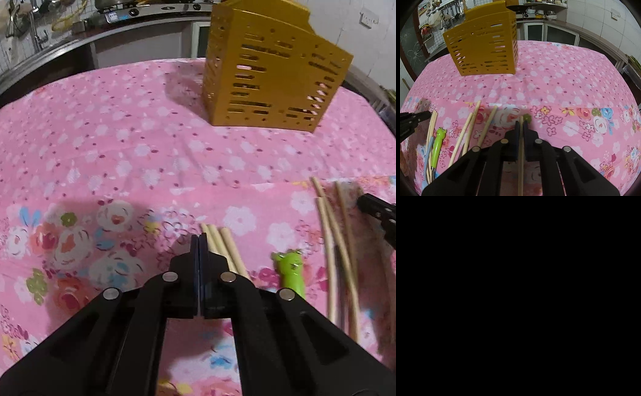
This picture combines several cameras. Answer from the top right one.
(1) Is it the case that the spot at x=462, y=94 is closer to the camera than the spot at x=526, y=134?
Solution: No.
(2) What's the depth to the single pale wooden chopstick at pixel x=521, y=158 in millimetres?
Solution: Depth: 99 millimeters.
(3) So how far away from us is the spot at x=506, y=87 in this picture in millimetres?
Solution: Its depth is about 169 millimeters.
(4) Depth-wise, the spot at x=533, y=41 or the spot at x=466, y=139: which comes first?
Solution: The spot at x=466, y=139 sits closer.
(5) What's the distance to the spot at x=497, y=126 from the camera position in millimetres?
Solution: Approximately 127 millimeters.
